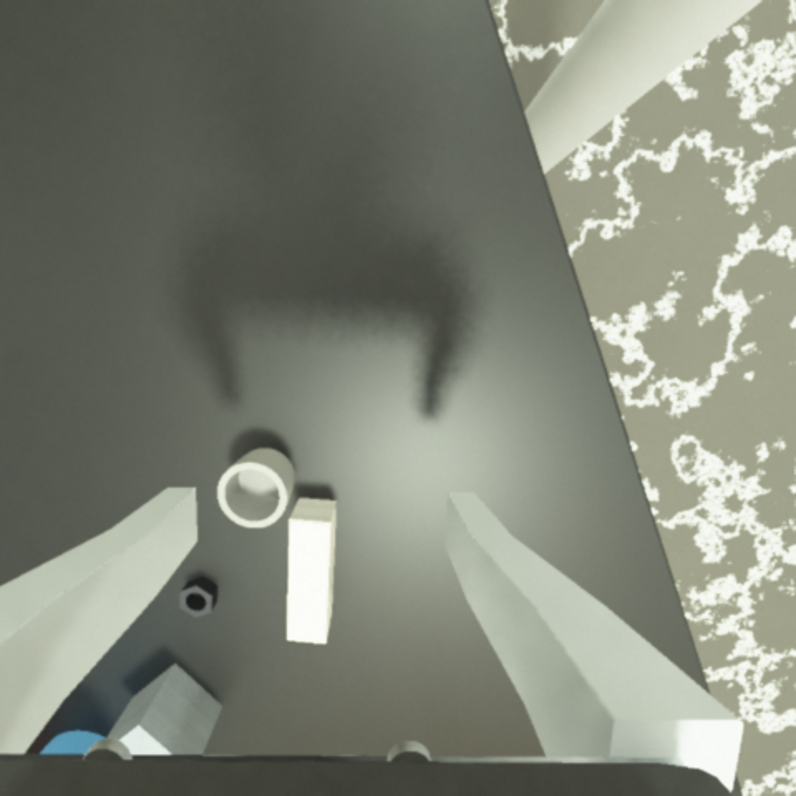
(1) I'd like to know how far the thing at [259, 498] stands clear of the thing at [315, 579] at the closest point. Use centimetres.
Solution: 0.4
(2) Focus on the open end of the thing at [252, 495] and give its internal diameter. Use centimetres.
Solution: 2.4
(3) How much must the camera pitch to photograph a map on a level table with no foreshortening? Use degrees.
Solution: 13
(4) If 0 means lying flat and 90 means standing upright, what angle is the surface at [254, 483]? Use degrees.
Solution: 0
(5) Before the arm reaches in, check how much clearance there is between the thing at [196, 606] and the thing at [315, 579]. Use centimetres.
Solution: 4.1
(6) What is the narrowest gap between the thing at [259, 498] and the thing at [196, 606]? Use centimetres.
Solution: 5.2
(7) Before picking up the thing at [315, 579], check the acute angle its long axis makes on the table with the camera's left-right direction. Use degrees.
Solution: 86
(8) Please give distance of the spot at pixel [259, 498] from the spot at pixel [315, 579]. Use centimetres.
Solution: 4.5
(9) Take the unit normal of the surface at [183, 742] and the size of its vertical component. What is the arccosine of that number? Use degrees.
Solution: 90
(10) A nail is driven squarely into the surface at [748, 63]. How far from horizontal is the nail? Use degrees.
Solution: 90
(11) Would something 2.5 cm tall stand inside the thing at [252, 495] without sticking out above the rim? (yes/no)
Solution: no
